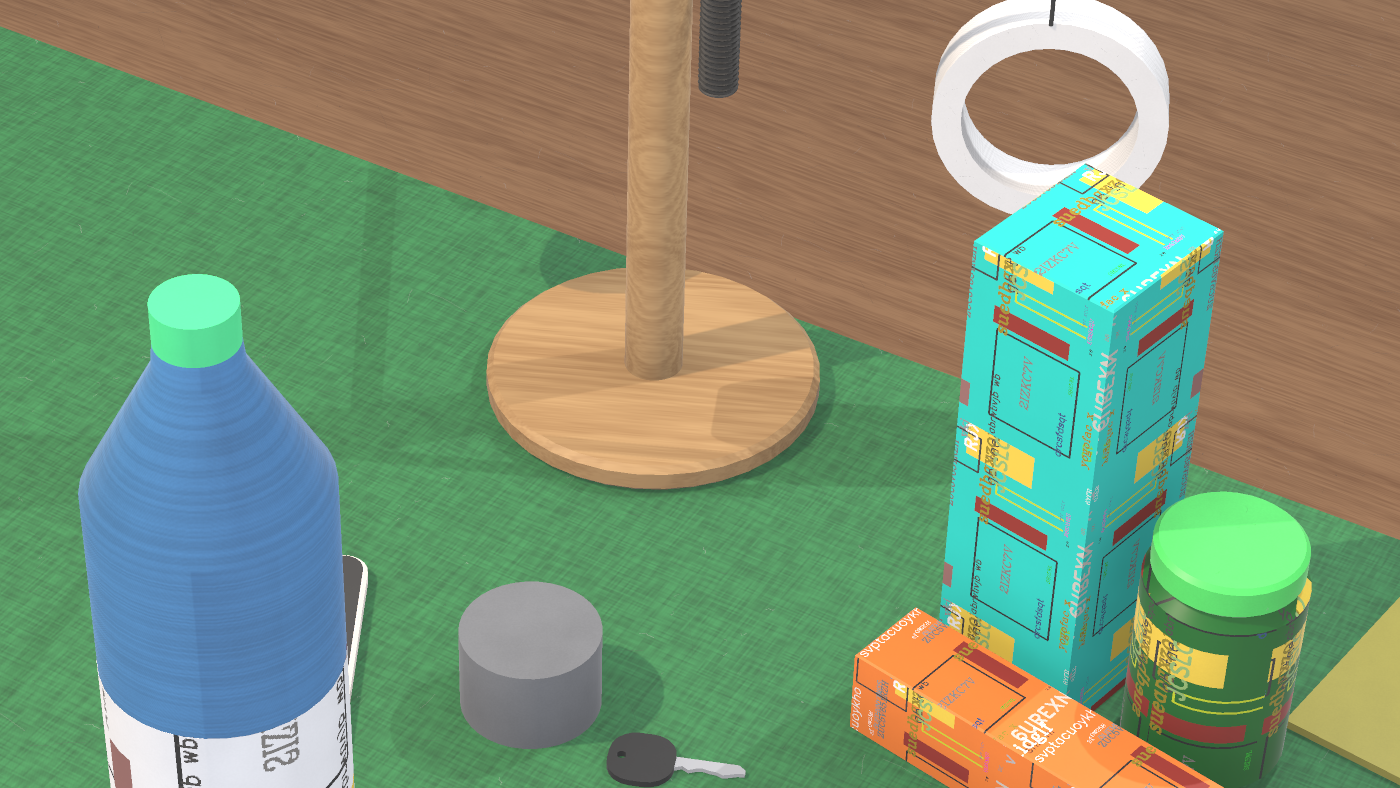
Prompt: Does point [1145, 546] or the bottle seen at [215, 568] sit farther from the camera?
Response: Point [1145, 546].

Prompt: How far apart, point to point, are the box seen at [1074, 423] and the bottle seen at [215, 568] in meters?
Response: ~0.36 meters.

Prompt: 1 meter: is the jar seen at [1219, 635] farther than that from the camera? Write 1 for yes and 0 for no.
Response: 1

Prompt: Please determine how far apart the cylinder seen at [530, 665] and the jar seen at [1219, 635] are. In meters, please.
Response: ~0.27 meters.

